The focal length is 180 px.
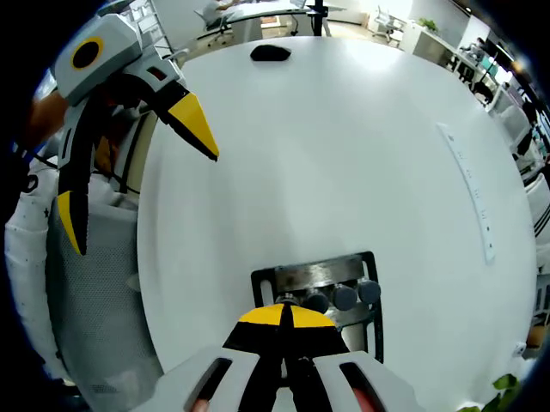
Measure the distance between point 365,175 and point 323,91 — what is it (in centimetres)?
18.0

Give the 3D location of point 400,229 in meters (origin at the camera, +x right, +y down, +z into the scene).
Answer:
(0.147, 0.013, 0.194)

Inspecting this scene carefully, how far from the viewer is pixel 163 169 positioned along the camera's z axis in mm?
235

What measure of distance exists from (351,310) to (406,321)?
0.370 feet

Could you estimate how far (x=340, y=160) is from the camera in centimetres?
22.1

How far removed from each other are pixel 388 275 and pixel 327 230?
93mm

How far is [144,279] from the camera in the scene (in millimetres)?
193

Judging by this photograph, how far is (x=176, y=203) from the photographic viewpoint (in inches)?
8.58

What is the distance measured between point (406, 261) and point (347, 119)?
220 millimetres

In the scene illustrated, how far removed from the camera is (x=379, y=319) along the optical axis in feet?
0.540

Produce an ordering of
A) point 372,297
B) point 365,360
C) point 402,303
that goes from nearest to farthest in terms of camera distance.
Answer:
point 365,360 → point 372,297 → point 402,303

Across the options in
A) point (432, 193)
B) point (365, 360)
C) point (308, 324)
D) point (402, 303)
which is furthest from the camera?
point (432, 193)

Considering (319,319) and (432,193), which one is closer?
(319,319)

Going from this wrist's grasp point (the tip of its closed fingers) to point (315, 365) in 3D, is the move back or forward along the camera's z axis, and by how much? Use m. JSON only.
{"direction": "back", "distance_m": 0.075}

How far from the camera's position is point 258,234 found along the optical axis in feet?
0.662

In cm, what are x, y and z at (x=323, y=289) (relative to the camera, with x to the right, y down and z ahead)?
(3.3, 5.9, 14.0)

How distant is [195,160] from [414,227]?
12.48 inches

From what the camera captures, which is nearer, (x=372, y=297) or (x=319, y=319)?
(x=319, y=319)

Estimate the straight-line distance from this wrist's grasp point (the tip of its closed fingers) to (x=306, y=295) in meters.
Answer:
0.016

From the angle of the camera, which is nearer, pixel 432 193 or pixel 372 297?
pixel 372 297

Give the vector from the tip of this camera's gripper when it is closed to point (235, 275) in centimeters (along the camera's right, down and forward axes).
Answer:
(-5.7, 0.2, 6.6)

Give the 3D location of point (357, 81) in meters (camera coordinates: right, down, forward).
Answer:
(0.150, -0.278, 0.270)

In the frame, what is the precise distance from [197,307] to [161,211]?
14.0 cm

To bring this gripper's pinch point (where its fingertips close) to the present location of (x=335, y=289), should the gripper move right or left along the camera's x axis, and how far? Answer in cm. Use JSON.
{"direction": "right", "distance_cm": 3.6}

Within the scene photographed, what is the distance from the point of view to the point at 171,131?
0.839 ft

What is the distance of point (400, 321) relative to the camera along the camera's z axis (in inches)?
6.49

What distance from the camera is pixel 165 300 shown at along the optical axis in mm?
185
